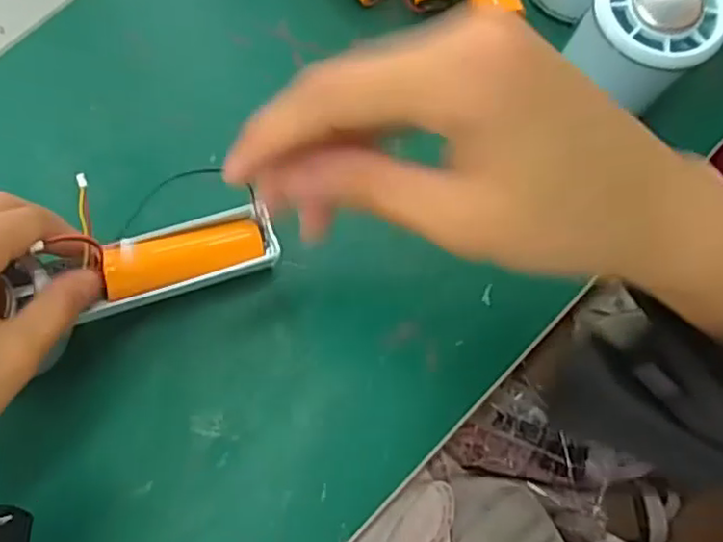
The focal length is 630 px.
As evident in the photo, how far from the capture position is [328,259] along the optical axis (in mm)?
305

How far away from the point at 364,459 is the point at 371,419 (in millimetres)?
18

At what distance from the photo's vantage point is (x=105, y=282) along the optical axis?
249 millimetres

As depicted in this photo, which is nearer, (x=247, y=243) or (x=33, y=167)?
(x=247, y=243)

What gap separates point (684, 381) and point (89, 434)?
235 millimetres

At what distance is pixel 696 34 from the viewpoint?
0.30 metres

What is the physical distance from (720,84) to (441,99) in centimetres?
26.7

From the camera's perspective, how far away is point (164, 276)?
0.866 feet

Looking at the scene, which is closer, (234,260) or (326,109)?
(326,109)

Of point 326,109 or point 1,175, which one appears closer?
point 326,109

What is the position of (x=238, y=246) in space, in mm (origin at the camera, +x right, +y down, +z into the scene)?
(-55, -11, 276)

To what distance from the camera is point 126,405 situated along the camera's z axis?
282 millimetres

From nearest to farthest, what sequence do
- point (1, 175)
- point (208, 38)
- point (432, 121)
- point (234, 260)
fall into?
point (432, 121)
point (234, 260)
point (1, 175)
point (208, 38)

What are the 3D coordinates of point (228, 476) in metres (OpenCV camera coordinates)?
(-0.060, 0.092, 0.277)

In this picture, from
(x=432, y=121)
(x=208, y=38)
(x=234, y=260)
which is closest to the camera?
(x=432, y=121)

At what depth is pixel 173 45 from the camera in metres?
0.34

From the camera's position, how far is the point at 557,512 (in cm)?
79.2

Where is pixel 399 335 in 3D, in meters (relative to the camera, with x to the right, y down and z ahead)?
(0.016, 0.030, 0.303)

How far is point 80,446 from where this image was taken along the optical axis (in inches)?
10.78

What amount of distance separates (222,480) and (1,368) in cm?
11.8

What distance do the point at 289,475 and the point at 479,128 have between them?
18.7cm

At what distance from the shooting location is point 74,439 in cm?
27.4

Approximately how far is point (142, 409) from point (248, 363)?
0.05 meters
